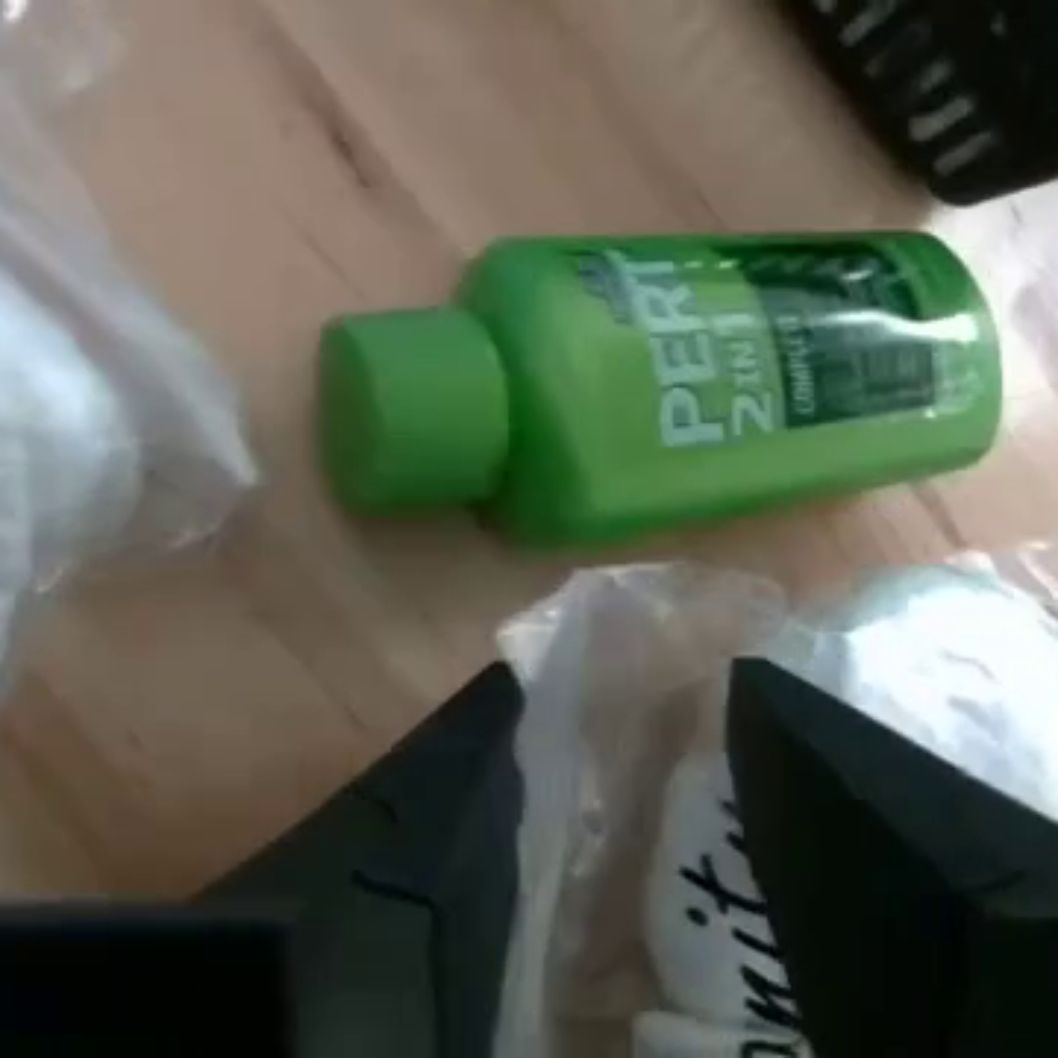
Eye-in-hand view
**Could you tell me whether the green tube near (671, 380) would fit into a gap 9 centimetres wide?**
yes

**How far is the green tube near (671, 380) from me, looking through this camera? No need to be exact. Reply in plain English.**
Its depth is about 11 centimetres.

